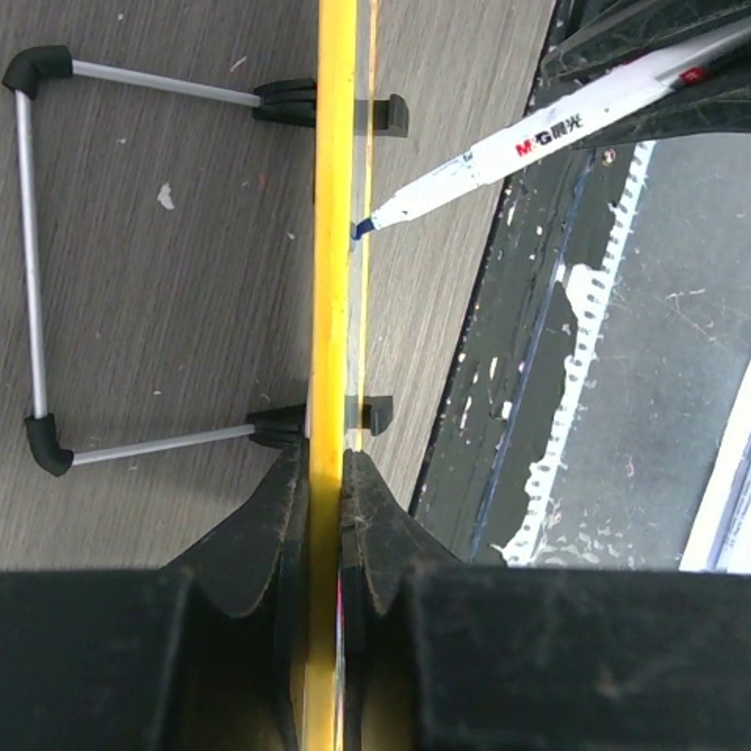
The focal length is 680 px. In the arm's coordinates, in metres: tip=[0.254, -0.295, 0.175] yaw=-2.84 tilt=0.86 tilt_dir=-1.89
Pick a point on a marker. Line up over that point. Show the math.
Marker: pixel (665, 71)
Where the gripper would land: (106, 355)
Gap right in the picture ≈ 0.062 m
Gap up in the picture ≈ 0.082 m
Picture right, in the arm's axes = (cos(yaw), sin(yaw)) = (cos(-2.84), sin(-2.84)) = (-0.955, -0.297)
Picture up, in the arm's axes = (-sin(yaw), cos(yaw)) = (0.297, -0.955)
Move = gap right * picture right + gap up * picture up = 0.062 * (-0.955, -0.297) + 0.082 * (0.297, -0.955) = (-0.035, -0.097) m
Target = tip + move = (0.254, -0.295) + (-0.035, -0.097) = (0.219, -0.392) m
Distance to move = sqrt((-0.035)^2 + (-0.097)^2) = 0.103 m
Lined up before the move (within 0.02 m)? 0.103 >= 0.02, so no
